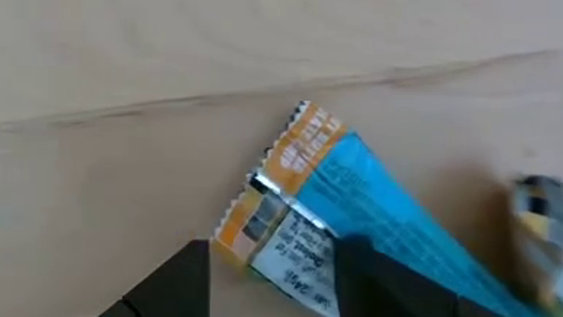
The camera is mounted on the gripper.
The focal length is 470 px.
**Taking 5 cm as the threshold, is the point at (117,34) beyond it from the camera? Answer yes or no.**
Yes.

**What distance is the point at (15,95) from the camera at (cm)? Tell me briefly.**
The distance between the lens and the point at (15,95) is 10.7 cm.

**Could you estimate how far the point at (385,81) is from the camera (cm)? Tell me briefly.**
Seen from the camera, the point at (385,81) lies at a depth of 13.8 cm.

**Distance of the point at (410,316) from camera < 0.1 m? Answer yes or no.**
Yes.

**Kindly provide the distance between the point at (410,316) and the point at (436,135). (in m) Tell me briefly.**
The distance of the point at (410,316) from the point at (436,135) is about 0.079 m.

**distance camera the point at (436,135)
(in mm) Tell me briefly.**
Looking through the camera, the point at (436,135) is about 142 mm away.

